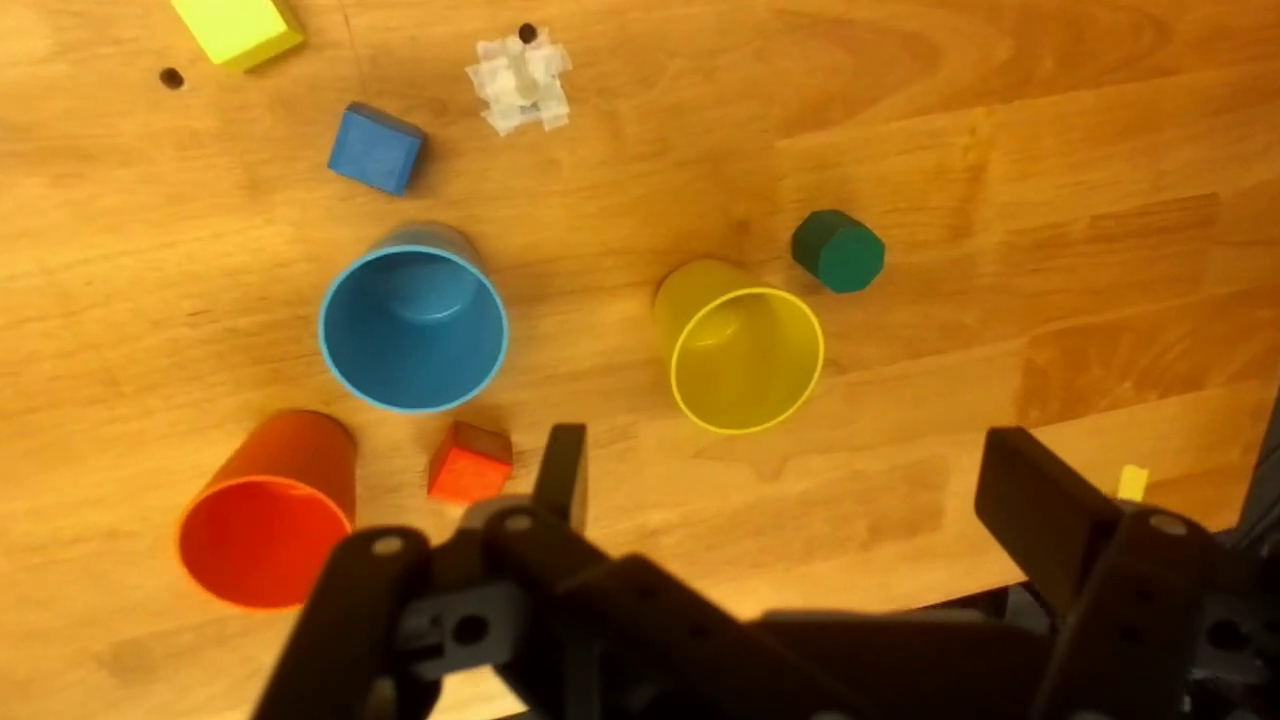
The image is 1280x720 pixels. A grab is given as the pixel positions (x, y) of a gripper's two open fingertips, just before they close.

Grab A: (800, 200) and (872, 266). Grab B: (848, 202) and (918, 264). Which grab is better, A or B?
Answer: A

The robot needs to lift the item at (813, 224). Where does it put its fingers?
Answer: [[796, 188], [841, 304]]

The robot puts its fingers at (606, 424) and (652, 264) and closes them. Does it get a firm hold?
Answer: No

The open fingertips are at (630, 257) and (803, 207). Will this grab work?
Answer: No

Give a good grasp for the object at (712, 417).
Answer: [[662, 395], [800, 287]]

